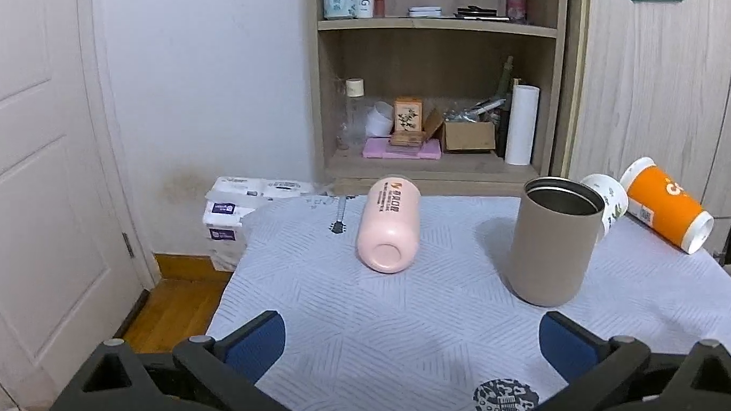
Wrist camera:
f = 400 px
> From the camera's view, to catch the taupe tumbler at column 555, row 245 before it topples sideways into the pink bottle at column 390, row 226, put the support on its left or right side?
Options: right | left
left
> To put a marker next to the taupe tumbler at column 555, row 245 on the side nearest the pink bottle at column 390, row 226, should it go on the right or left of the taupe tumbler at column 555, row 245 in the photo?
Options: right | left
left
